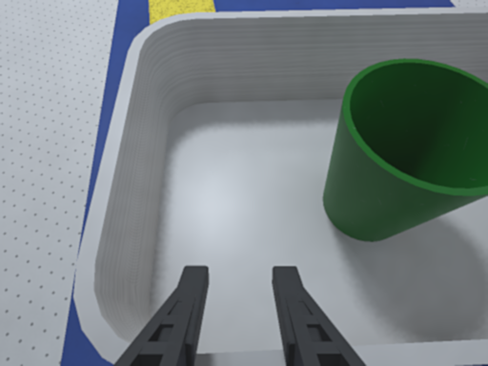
Query: Is the cup on the left or right of the gripper as seen in the photo?
Result: right
Query: Is the bin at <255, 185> on the left or right of the gripper as seen in the photo?
Result: right
Query: Is the spot at <145, 243> on the left or right of the gripper as seen in the photo?
Result: left
Query: Is the spot at <127, 277> on the left or right of the gripper as seen in the photo?
Result: left
Query: Is the spot at <326, 96> on the left or right of the gripper as seen in the photo?
Result: right
